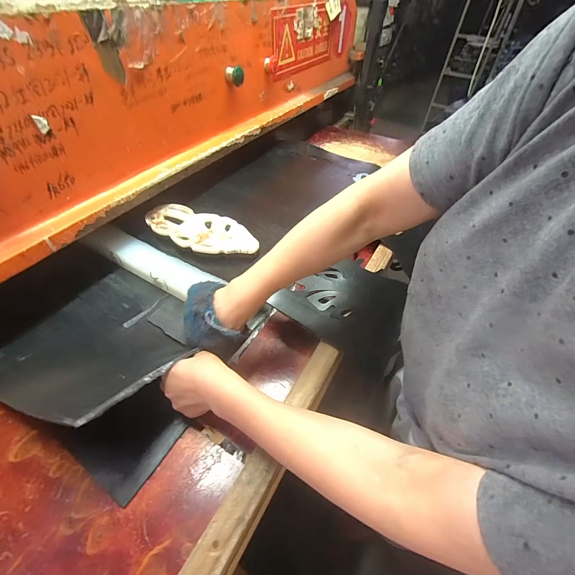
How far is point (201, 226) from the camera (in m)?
0.550
